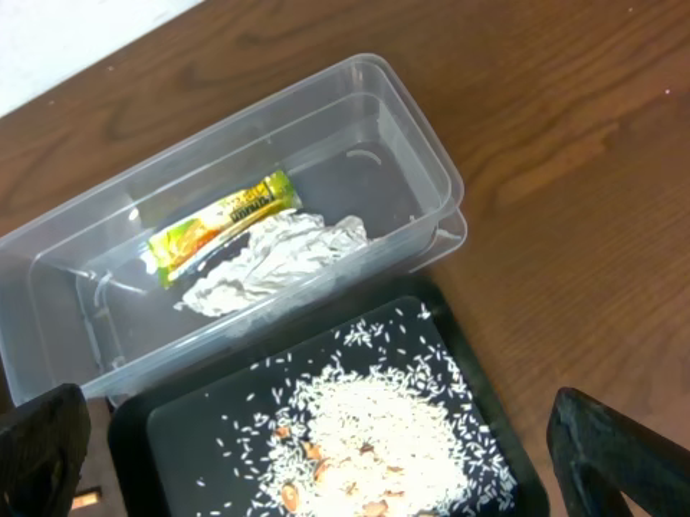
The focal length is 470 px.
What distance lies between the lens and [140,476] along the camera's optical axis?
349 mm

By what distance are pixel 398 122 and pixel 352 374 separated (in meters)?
0.19

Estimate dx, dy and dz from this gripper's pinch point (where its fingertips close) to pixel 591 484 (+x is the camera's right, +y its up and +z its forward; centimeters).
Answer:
(5.1, -0.7, -0.7)

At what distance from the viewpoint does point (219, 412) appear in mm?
366

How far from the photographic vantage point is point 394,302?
14.70 inches

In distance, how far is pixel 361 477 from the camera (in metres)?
0.34

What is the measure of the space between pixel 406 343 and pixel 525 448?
10.7cm

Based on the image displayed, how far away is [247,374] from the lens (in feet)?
1.22

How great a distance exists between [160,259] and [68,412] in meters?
0.31

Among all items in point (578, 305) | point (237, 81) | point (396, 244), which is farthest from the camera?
point (237, 81)

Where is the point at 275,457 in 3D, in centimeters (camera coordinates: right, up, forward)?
(-5.4, -15.2, 35.3)

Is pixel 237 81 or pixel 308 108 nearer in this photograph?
pixel 308 108

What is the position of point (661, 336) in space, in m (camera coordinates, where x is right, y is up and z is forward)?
(0.227, -0.056, 0.350)

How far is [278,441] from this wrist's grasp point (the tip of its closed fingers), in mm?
286

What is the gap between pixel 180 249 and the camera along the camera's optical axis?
379mm

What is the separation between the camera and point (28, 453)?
7.3cm

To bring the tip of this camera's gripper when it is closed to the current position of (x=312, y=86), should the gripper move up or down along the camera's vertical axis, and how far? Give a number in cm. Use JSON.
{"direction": "up", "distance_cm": 15.6}

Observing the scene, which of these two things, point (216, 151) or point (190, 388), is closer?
point (216, 151)

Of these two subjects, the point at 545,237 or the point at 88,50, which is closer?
the point at 545,237

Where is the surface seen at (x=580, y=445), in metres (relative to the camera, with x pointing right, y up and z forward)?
(0.043, -0.034, 0.088)

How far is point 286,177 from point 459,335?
0.19 meters

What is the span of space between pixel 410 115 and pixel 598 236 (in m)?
0.18

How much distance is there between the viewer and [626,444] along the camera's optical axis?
0.251ft

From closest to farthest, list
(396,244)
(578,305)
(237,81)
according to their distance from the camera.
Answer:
(396,244) → (578,305) → (237,81)

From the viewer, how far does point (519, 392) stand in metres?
0.35

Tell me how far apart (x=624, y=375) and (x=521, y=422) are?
81 millimetres

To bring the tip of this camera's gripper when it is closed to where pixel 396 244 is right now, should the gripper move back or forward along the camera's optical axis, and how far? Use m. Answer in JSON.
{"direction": "forward", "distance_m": 0.235}
